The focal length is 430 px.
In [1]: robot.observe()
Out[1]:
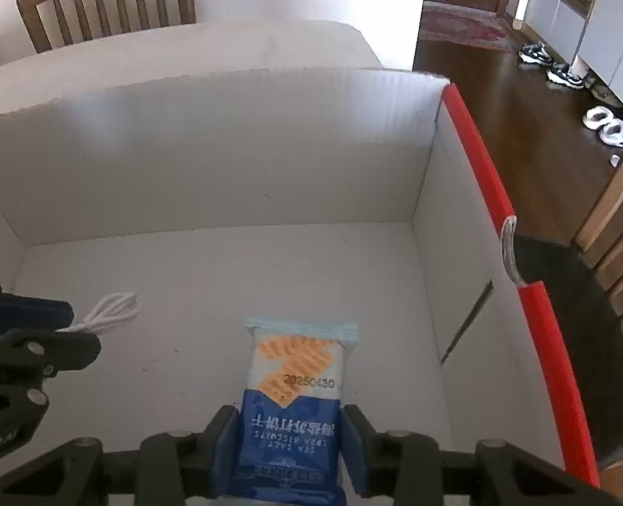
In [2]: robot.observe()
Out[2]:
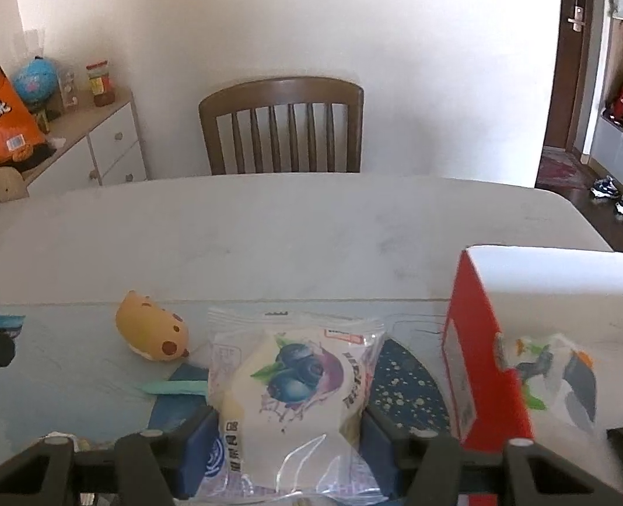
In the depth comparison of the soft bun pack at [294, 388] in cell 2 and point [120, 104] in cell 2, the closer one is the soft bun pack at [294, 388] in cell 2.
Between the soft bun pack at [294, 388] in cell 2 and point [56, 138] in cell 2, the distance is 986 millimeters.
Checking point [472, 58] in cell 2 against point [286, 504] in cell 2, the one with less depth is point [286, 504] in cell 2.
